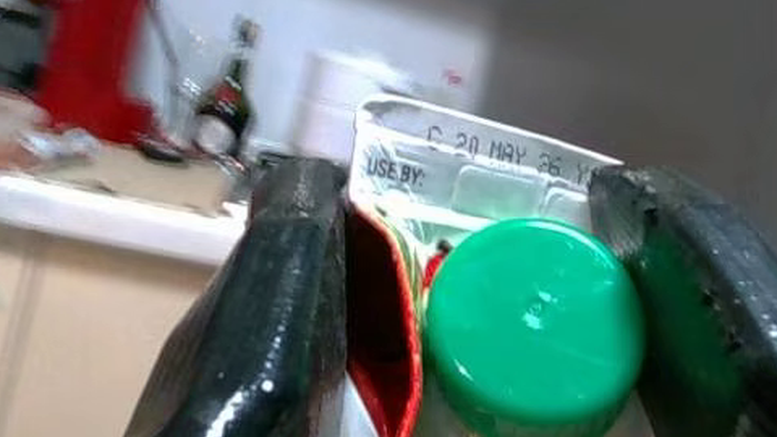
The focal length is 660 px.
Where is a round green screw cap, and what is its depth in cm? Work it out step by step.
Location: (536, 337)
Endpoints: (426, 339), (643, 339)
Size in pixels = 643 - 426 = 217 px
Real size ≈ 2.5 cm
Distance from the camera = focal length · real size / size in pixels = 660 · 2.5 / 217 = 7.6 cm
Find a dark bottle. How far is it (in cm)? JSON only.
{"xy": [225, 115], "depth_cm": 105.8}
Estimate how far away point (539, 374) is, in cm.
7.3
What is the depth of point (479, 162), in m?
0.107
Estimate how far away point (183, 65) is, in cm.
103.0
